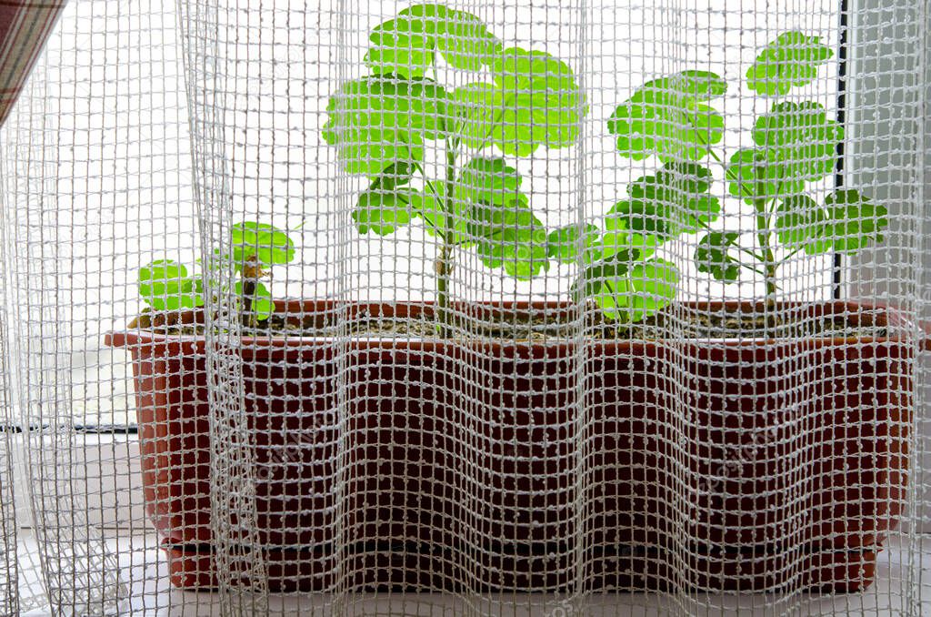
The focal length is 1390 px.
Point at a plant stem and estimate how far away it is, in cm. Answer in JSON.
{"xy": [446, 243], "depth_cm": 68.2}
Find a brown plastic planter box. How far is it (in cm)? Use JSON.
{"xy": [525, 458], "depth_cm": 65.8}
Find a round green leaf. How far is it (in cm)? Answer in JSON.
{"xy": [670, 117], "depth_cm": 66.4}
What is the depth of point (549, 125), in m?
0.652
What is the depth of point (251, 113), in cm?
64.2
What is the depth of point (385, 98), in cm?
67.1
